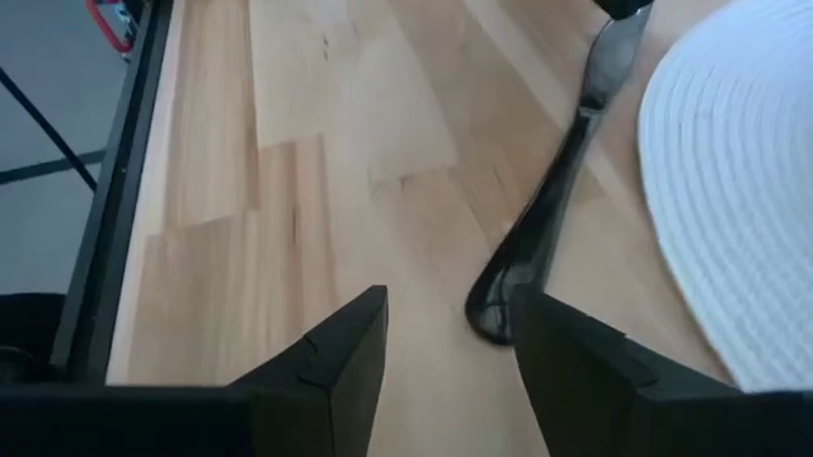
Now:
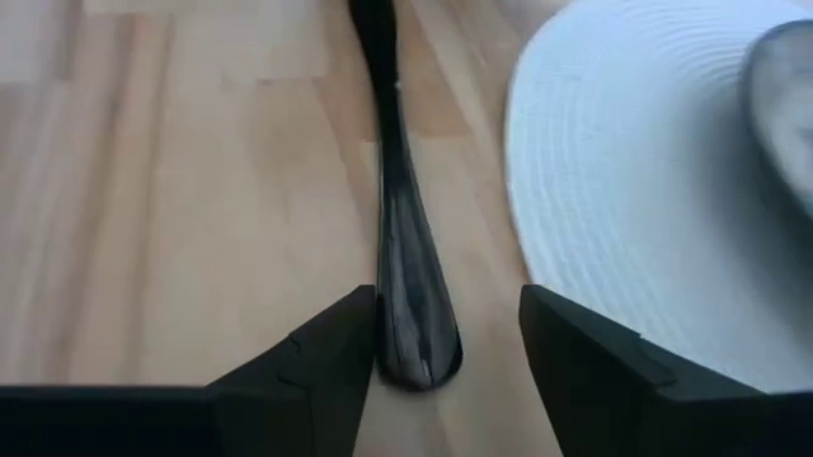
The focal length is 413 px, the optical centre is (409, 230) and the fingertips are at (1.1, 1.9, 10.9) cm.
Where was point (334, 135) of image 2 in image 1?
[477, 219]
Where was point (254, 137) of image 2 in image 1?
[406, 232]
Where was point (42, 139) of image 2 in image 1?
[249, 261]
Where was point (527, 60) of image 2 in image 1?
[650, 105]
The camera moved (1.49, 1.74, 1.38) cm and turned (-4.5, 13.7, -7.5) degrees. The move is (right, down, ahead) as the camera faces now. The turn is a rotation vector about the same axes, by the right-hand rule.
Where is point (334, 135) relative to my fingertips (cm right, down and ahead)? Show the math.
Match in image 1: (477, 219)
Lens distortion: small
With the camera's turn undone = (477, 219) rotated by (4.5, -13.7, 7.5) degrees = (381, 189)
Parallax in y = 189 − 135 = 54 px
Pixels from centre = 189 − 230 = -41 px
Depth = (focal length × move down − pixels from centre × move ahead) / parallax = (413 × 1.74 − (-41) × 1.38) / 54 = (718.62 − (-56.58)) / 54 = 775.2 / 54 = 14.4 cm
Right of the camera = (x − centre x) × depth / focal length = (334 − 409) × 14.4 / 413 = -2.6 cm
Down from the camera = (y − centre y) × depth / focal length = (135 − 230) × 14.4 / 413 = -3.3 cm
Offset = (right, down, depth) − fingertips = (-2.6, -3.3, 14.4) − (1.1, 1.9, 10.9) = (-3.7, -5.2, 3.5) cm
Between the fingers? no
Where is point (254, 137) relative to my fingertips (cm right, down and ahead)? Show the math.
Match in image 1: (406, 232)
Lens distortion: small
With the camera's turn undone = (406, 232) rotated by (4.5, -13.7, 7.5) degrees = (307, 192)
Parallax in y = 192 − 137 = 55 px
Pixels from centre = 192 − 230 = -38 px
Depth = (focal length × move down − pixels from centre × move ahead) / parallax = (413 × 1.74 − (-38) × 1.38) / 55 = (718.62 − (-52.44)) / 55 = 771.06 / 55 = 14.0 cm
Right of the camera = (x − centre x) × depth / focal length = (254 − 409) × 14.0 / 413 = -5.3 cm
Down from the camera = (y − centre y) × depth / focal length = (137 − 230) × 14.0 / 413 = -3.2 cm
Offset = (right, down, depth) − fingertips = (-5.3, -3.2, 14.0) − (1.1, 1.9, 10.9) = (-6.4, -5.1, 3.1) cm
Between the fingers? no
